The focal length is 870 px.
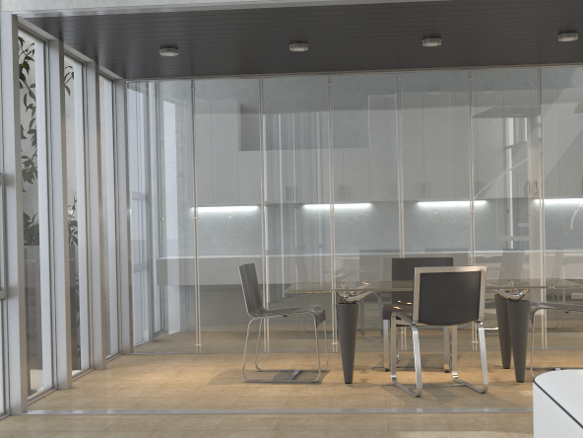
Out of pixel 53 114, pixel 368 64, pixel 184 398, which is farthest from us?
pixel 368 64

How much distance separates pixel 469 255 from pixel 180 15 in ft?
12.3

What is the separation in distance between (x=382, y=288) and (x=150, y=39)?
8.62 ft

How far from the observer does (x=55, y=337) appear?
22.2ft

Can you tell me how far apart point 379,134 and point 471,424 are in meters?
3.76

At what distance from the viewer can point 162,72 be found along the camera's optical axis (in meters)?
8.24

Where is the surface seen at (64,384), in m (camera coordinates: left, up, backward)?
(1.76, -1.28, -6.76)

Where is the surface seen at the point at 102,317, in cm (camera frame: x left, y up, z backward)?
(167, -87, -772)

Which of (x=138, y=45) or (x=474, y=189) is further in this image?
(x=474, y=189)

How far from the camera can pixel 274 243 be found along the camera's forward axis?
850 cm

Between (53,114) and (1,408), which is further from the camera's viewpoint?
(53,114)

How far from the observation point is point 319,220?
8.43 metres

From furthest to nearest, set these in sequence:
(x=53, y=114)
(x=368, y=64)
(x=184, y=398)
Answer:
(x=368, y=64)
(x=53, y=114)
(x=184, y=398)

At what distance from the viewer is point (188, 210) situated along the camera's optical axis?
8527 mm

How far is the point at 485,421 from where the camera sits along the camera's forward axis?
211 inches

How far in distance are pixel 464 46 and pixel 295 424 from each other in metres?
3.63

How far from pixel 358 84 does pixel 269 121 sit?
0.94m

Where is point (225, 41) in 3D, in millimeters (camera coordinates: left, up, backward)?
(526, 1398, -6946)

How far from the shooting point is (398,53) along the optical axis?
7.57m

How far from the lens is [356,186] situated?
331 inches

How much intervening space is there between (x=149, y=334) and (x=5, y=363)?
9.19 ft

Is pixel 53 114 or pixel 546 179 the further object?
pixel 546 179

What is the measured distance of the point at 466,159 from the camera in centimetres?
831
